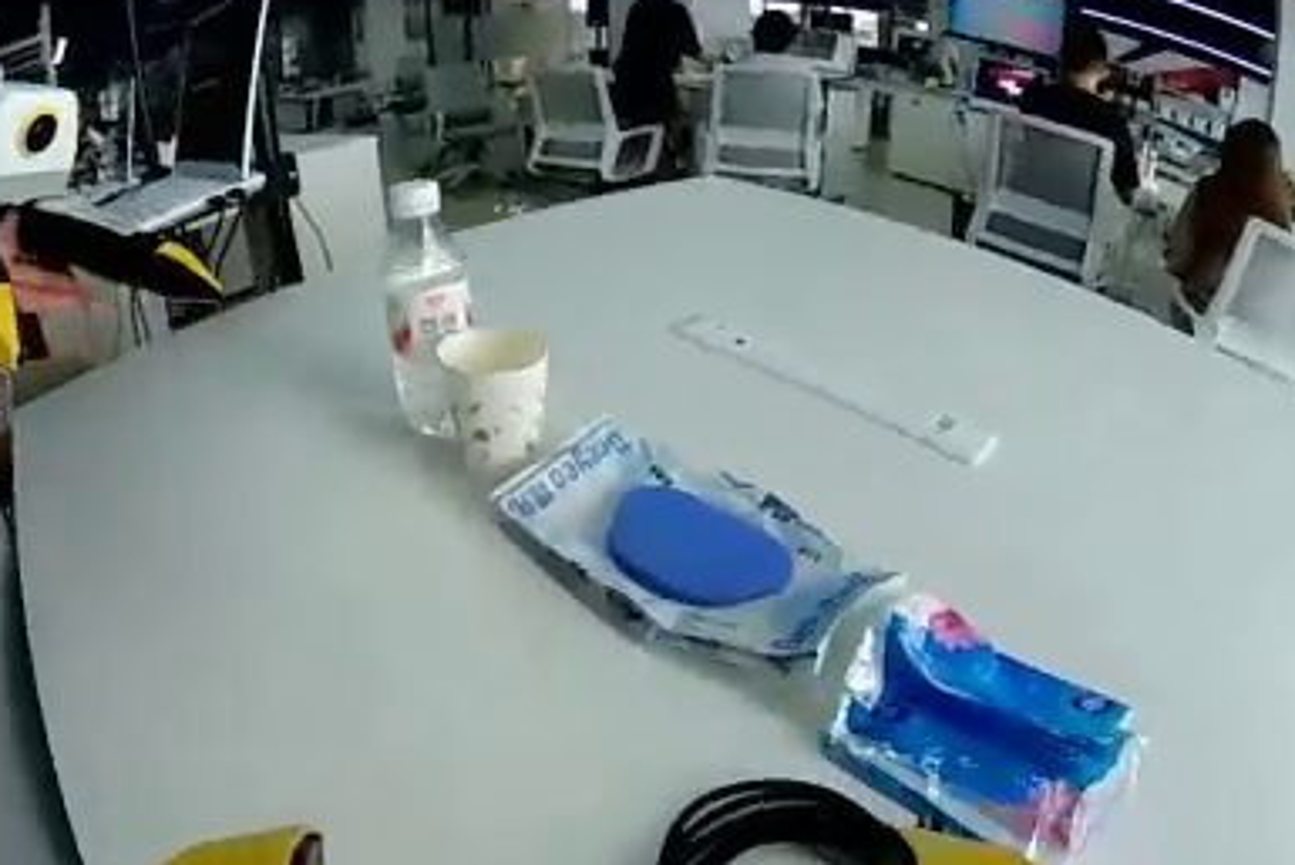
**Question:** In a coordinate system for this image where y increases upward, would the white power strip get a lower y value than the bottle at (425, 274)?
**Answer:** yes

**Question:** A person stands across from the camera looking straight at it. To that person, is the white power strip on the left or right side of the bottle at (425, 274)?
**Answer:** left

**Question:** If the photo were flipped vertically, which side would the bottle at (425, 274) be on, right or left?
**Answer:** left

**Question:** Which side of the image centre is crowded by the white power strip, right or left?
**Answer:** right

